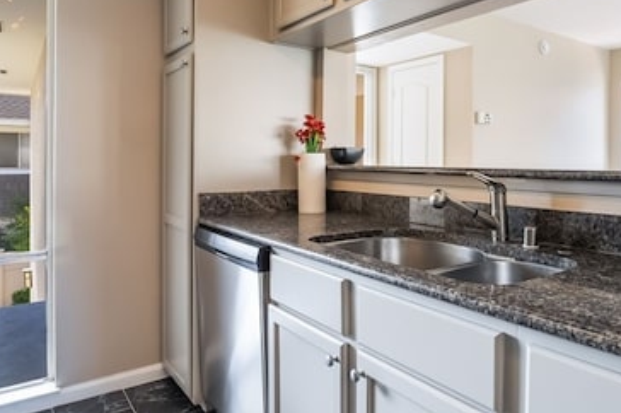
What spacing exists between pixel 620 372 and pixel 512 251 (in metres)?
0.71

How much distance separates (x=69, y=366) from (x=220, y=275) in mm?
1000

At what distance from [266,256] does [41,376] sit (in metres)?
1.49

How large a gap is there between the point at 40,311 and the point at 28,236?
36cm

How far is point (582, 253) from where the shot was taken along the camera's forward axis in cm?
134

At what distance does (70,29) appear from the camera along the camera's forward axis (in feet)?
7.28

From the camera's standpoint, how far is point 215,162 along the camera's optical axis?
2207 mm

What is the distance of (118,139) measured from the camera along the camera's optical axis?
239 centimetres

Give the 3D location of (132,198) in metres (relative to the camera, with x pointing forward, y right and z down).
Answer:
(2.46, -0.90, -0.05)

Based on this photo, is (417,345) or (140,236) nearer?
(417,345)

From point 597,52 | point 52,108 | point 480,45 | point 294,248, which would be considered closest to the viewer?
point 294,248

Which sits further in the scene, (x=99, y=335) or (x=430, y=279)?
(x=99, y=335)

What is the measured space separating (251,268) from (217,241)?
0.98ft

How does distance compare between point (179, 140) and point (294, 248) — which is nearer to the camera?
point (294, 248)

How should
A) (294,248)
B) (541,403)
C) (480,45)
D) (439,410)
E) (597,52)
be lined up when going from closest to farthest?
(541,403), (439,410), (294,248), (480,45), (597,52)

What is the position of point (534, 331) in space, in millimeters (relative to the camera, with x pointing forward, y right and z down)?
(848, 406, 221)

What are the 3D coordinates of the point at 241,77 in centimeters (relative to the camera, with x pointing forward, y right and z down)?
(222, -33, -63)

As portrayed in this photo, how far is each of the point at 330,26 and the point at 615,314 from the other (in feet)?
5.33

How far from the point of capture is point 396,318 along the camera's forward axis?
3.75ft

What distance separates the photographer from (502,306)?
2.89 feet

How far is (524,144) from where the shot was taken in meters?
4.02

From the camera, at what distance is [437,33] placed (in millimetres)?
3277

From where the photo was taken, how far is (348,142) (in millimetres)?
2557
